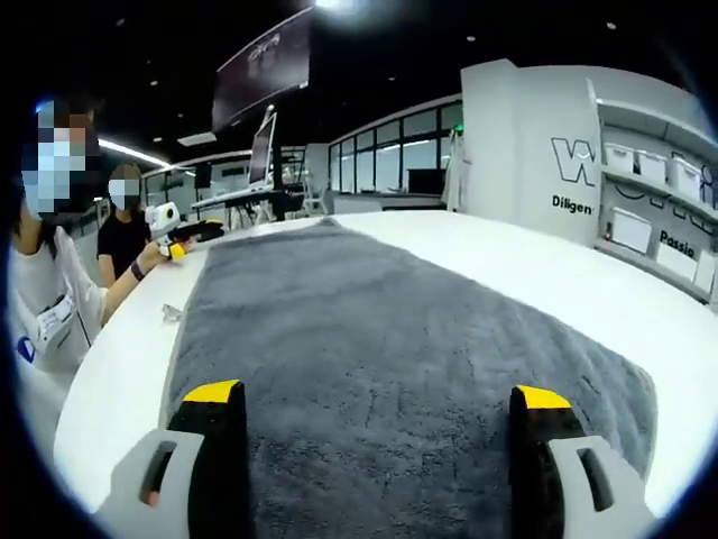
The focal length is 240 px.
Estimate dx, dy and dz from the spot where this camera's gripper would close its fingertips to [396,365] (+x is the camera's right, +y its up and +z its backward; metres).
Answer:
(0.004, 0.001, -0.019)

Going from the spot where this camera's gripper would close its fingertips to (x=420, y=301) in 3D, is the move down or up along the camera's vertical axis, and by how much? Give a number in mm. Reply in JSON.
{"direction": "up", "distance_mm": 36}

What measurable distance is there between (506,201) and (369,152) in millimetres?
3951

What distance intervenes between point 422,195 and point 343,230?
233.9 cm

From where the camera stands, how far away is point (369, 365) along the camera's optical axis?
14.7cm

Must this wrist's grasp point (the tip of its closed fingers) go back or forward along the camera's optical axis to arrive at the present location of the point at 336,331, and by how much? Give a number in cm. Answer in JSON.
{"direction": "forward", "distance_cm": 5.4}

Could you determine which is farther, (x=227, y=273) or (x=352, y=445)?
(x=227, y=273)

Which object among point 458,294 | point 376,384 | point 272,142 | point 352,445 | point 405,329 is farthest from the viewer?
point 272,142

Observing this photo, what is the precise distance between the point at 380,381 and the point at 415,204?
2614 millimetres

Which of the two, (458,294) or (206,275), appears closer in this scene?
(458,294)

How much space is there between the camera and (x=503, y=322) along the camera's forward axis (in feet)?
0.614

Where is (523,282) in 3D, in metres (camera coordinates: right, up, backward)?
(0.207, -0.002, -0.281)

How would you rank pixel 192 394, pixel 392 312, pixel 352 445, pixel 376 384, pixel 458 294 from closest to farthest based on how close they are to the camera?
pixel 192 394, pixel 352 445, pixel 376 384, pixel 392 312, pixel 458 294

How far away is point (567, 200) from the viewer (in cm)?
169.9

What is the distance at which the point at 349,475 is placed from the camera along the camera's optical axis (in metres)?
0.077

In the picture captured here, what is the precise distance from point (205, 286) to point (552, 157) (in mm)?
2828

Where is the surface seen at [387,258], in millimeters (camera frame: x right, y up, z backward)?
(21, 34, -357)

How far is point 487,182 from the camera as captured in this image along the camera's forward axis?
7.539 feet

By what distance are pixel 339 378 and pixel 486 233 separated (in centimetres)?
61.5

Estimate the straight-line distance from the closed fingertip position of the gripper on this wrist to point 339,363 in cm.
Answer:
4.0

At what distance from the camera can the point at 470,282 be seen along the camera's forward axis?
0.271 m

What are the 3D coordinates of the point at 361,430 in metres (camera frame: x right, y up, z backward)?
(-0.006, -0.074, -0.101)

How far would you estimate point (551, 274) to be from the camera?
12.32 inches

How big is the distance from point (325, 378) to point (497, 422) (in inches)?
4.09

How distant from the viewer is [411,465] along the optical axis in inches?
3.22

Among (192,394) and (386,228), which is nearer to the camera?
(192,394)

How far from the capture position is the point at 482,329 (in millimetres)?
180
